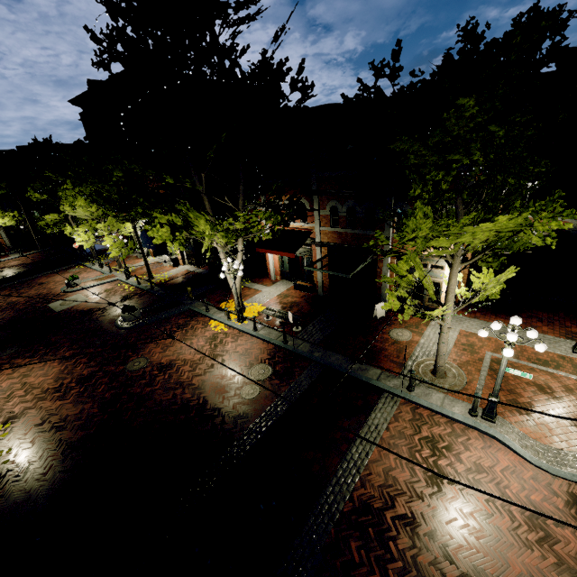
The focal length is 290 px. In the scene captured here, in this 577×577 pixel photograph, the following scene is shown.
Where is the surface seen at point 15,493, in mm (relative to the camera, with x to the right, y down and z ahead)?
(-8013, 6026, 8477)

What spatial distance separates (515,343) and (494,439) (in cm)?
312

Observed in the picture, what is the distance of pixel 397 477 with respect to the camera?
7.87 metres

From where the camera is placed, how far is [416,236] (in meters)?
7.13

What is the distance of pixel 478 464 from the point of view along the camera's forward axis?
798 centimetres

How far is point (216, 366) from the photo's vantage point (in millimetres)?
12805

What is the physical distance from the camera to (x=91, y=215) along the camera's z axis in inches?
899

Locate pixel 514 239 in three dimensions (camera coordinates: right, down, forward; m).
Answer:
(5.83, -1.27, 7.45)

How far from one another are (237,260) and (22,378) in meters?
11.3

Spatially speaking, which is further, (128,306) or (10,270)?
(10,270)

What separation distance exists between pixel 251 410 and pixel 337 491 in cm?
391

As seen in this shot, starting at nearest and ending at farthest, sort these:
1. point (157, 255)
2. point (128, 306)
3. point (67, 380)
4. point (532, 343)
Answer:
point (532, 343), point (67, 380), point (128, 306), point (157, 255)

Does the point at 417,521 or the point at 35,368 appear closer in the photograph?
the point at 417,521

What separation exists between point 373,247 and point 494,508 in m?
7.14

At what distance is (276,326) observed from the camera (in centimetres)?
1505

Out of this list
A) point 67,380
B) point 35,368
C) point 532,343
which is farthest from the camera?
point 35,368

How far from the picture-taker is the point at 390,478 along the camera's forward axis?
25.8ft

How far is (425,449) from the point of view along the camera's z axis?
850 centimetres

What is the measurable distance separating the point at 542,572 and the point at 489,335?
8588 mm

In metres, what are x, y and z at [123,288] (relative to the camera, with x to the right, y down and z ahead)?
(-12.66, 0.03, 22.08)

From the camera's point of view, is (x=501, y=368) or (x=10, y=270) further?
(x=10, y=270)

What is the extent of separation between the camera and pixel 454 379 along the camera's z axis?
10656 mm

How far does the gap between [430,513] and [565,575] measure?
2499 mm
